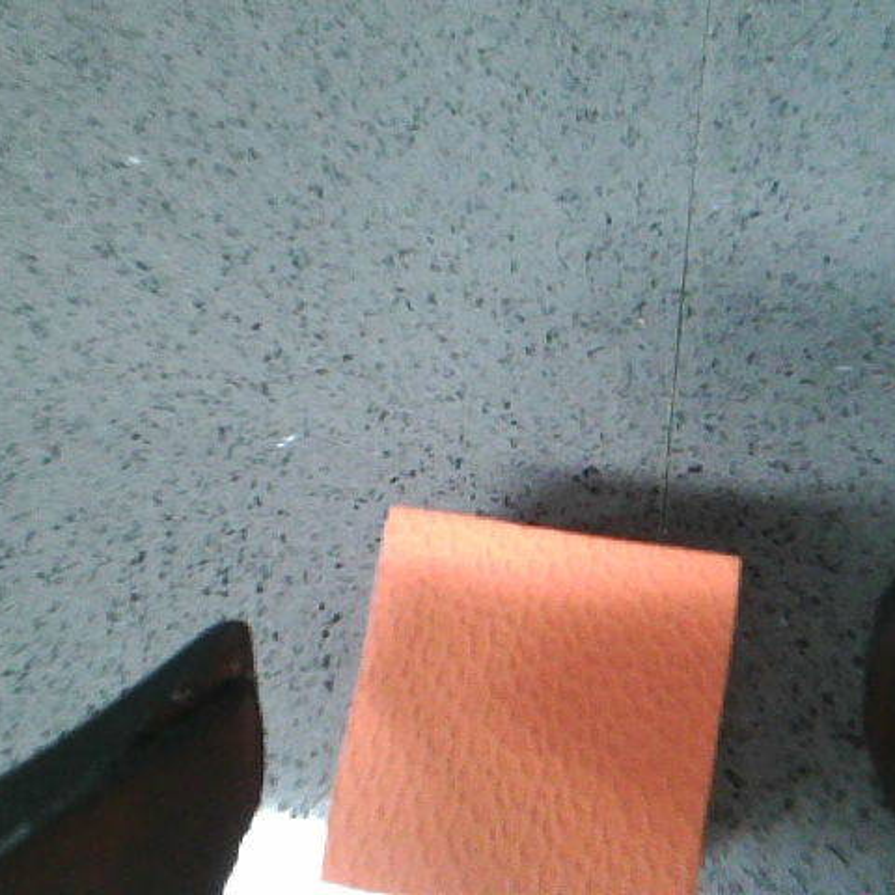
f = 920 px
[request] Say the move that gets the fingers lined up with the orange block at (x=534, y=735). Answer in mm. A rough figure will do. Count left and up as positive.
[reply] (+5, -27)
[request] Along the tool's pointing axis, how far past the tip is the orange block at (x=534, y=735) in mm? A rough figure will do.
[reply] 22
